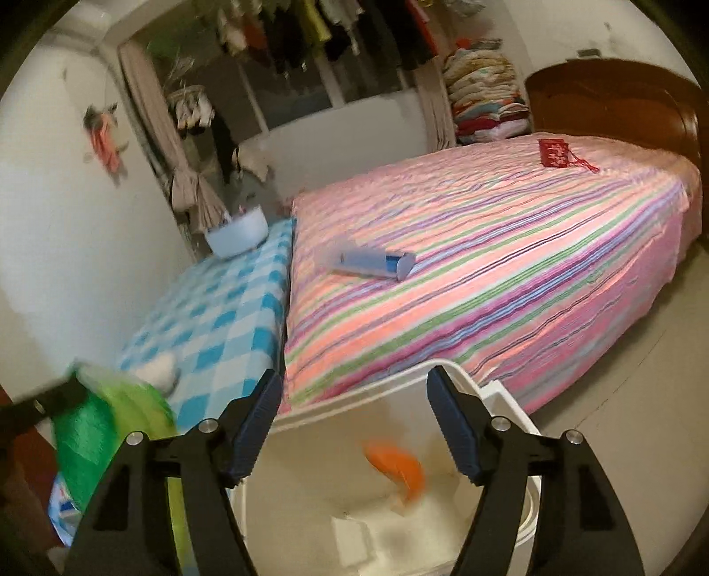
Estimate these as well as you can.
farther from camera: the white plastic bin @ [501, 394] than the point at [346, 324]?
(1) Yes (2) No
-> 2
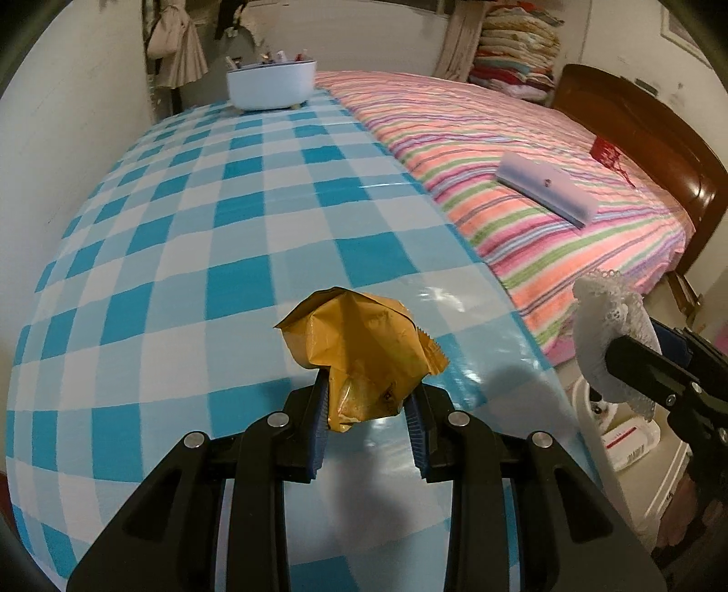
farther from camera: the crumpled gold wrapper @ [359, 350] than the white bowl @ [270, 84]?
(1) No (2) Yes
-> 1
